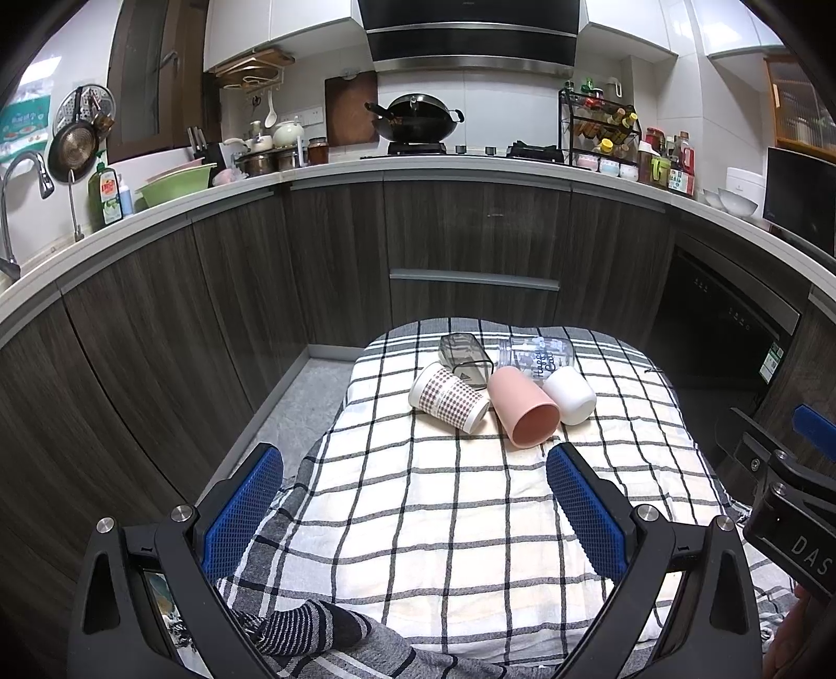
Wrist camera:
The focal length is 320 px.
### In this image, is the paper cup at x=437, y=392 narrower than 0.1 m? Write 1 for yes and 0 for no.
1

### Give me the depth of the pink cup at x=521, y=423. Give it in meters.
About 0.398 m from the camera.

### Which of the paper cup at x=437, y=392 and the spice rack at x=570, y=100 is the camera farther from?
The spice rack is further away.

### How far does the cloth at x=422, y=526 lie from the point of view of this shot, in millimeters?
309 mm, roughly.

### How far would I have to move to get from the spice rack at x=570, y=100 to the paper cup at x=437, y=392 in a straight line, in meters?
Roughly 1.344 m in a straight line.

